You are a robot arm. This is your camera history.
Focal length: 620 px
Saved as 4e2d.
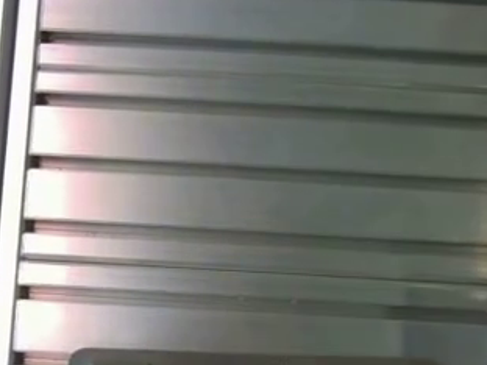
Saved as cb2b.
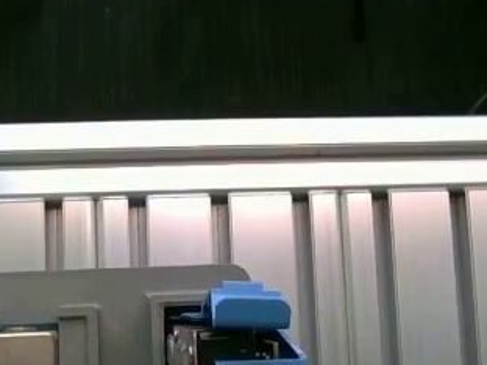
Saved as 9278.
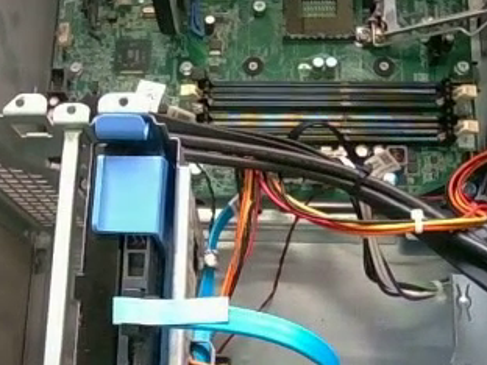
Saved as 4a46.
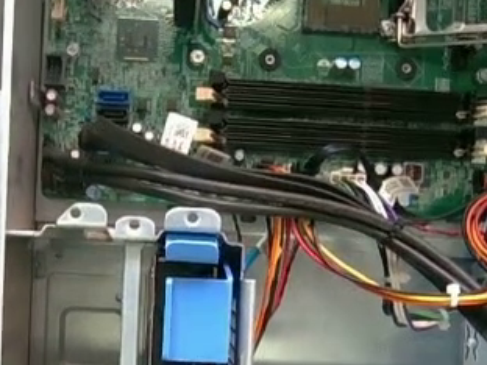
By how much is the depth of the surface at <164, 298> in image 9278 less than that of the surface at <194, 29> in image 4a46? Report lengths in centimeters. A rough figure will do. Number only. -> 14
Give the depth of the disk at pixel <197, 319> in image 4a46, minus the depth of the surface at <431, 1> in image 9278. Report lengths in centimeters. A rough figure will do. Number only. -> -20
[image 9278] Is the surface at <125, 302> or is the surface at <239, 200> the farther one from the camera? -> surface at <239, 200>
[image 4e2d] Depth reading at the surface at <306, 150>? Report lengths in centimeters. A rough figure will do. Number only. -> 38
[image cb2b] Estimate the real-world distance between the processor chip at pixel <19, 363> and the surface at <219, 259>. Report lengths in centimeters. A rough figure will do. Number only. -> 10
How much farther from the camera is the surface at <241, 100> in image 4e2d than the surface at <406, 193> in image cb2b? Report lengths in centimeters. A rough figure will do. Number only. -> 7
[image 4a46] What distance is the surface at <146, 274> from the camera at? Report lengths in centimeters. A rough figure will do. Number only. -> 19
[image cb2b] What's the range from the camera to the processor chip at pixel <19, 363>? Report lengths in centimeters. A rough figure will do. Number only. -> 25
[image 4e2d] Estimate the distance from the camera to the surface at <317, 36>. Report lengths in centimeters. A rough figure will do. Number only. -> 40
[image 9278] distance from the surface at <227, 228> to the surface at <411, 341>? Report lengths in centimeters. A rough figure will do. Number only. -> 12
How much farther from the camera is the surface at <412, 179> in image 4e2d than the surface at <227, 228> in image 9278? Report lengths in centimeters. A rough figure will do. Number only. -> 6
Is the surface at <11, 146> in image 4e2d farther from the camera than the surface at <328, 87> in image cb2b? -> Nope.
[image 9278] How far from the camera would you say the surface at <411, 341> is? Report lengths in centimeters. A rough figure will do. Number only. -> 34
